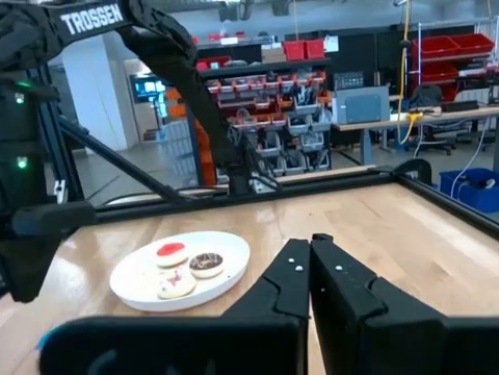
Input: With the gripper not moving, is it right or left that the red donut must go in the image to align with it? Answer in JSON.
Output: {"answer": "right"}
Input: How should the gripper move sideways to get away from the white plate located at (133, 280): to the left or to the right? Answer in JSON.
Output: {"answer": "right"}
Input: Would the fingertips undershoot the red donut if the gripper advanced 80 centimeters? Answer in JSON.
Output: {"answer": false}
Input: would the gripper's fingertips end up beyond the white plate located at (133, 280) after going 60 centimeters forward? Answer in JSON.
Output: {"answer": true}
